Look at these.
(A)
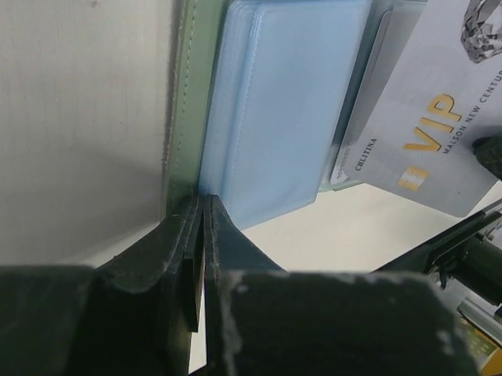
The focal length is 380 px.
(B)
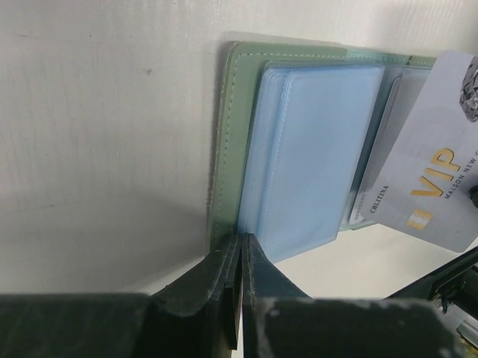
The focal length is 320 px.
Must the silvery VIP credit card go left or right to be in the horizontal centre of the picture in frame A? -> left
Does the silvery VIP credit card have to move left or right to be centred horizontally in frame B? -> left
